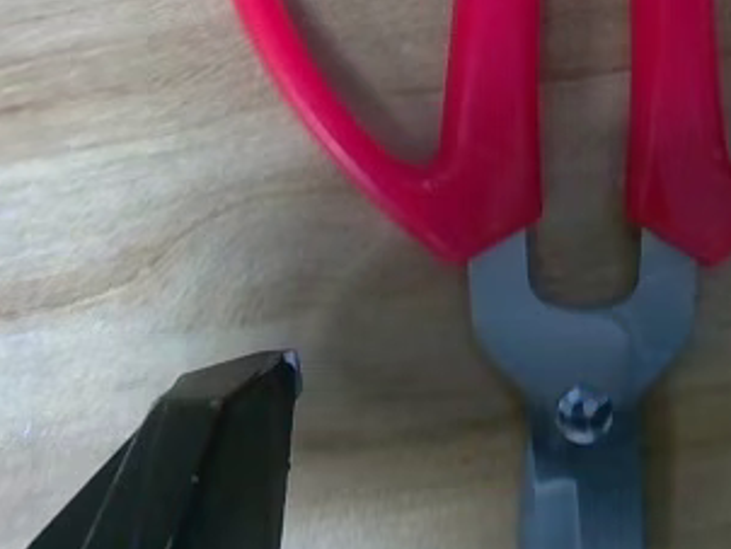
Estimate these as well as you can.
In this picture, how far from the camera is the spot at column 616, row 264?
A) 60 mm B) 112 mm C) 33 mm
B
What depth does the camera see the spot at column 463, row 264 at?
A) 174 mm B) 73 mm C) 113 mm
C
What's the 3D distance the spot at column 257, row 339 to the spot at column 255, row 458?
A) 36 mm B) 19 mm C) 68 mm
B
